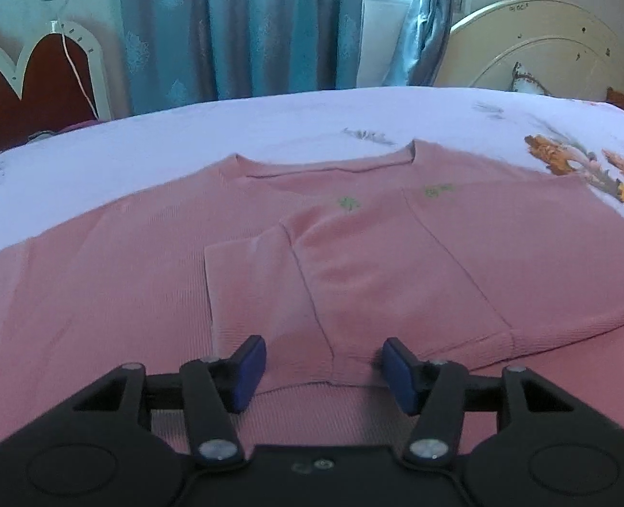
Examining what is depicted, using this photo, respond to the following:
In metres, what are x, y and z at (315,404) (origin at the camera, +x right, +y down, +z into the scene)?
(0.001, 0.061, 0.135)

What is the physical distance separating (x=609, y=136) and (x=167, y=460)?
0.733m

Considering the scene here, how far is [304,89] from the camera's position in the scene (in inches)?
46.96

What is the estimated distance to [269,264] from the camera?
0.651 ft

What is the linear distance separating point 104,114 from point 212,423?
1424mm

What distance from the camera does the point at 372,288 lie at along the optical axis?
0.185m

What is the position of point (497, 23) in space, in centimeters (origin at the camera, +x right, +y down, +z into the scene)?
(77.8, -98.8, 113.1)

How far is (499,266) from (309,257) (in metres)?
0.118

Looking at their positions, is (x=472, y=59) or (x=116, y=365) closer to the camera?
(x=116, y=365)

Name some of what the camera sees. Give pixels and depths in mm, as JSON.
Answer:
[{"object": "pink sweater", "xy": [429, 273], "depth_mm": 195}]

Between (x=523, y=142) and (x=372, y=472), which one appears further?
(x=523, y=142)

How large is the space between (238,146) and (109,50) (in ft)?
3.732

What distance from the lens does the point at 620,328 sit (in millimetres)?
157

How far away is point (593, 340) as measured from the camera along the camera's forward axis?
153 mm

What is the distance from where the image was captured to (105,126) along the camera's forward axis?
16.09 inches

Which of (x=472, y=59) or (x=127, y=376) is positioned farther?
(x=472, y=59)

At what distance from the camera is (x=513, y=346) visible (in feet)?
0.508

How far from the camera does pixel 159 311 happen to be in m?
0.170
